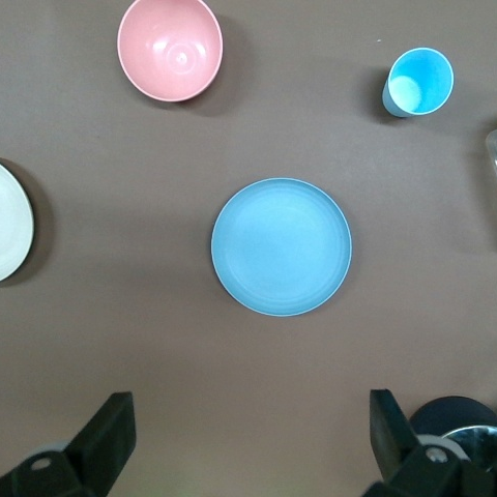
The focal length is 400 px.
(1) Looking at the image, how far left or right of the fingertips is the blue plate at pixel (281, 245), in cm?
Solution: 1.6 cm right.
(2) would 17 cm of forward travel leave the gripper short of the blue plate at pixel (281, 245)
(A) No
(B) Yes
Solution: (B) Yes
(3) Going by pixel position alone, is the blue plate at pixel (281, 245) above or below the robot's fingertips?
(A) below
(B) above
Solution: (B) above
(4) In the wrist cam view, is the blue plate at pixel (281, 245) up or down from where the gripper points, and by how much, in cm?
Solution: 1.6 cm up.
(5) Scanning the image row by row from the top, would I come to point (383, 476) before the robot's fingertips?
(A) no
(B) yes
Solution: (A) no
